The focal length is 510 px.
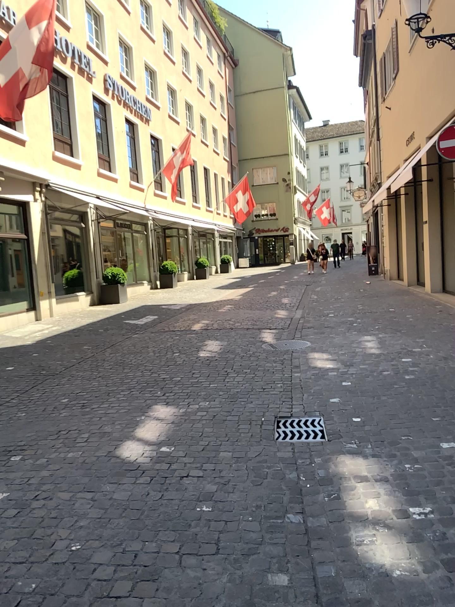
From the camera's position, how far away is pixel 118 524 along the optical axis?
99.9 inches

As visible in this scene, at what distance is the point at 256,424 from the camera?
3.97 metres

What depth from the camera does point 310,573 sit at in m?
2.09

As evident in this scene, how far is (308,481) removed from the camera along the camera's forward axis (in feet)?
9.65

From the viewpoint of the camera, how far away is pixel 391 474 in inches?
116

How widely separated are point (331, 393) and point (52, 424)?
2450 mm

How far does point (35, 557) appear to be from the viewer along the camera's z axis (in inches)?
89.8

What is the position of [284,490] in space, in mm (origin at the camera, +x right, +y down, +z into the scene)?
(314, 1059, 2836)

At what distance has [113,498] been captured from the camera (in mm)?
2820

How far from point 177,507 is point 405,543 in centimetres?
114

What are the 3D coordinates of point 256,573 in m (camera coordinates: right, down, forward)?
(0.11, 1.13, 2.11)

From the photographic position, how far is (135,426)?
4.01 m

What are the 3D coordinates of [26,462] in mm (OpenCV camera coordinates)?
(-1368, 1086, 3422)

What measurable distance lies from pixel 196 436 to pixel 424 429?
1638 mm

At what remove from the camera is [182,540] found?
2.37 m
